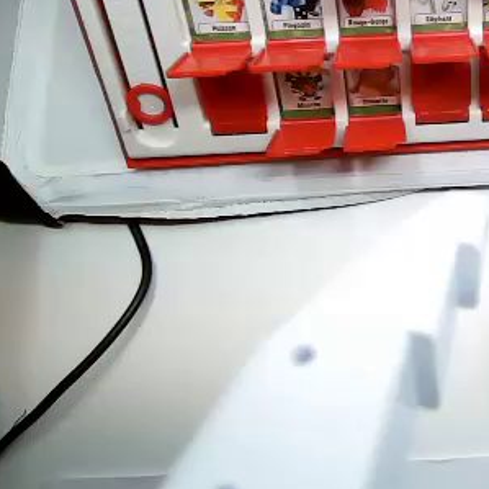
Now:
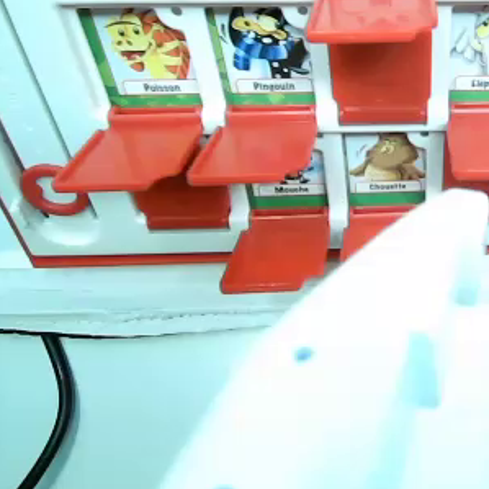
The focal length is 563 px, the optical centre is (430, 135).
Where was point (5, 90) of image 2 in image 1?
[125, 29]
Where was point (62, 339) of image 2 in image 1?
[144, 226]
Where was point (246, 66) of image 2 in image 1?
[278, 11]
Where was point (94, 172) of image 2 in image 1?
[188, 68]
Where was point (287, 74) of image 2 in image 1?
[305, 16]
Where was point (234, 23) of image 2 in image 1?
out of view
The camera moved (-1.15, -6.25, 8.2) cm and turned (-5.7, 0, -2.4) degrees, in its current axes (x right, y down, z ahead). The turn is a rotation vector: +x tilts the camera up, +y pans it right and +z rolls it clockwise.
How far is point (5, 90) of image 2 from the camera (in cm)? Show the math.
In image 1: (125, 29)
Lens distortion: small
With the camera's turn undone = (125, 29) rotated by (5.7, 0, 2.4) degrees = (123, -43)
Shift in y = -43 - 90 = -133 px
Pixels from centre = -43 - 135 = -178 px
Depth = (focal length × move down - pixels from centre × move ahead) / shift = (563 × (-6.25) - (-178) × 8.2) / (-133) = (-3518.75 - (-1459.6)) / (-133) = -2059.15 / (-133) = 15.5 cm
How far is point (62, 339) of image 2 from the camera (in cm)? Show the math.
In image 1: (144, 226)
Lens distortion: small
With the camera's turn undone = (144, 226) rotated by (5.7, 0, 2.4) degrees = (144, 157)
Shift in y = 157 - 339 = -182 px
Pixels from centre = 157 - 135 = 22 px
Depth = (focal length × move down - pixels from centre × move ahead) / shift = (563 × (-6.25) - 22 × 8.2) / (-182) = (-3518.75 - 180.4) / (-182) = -3699.15 / (-182) = 20.3 cm
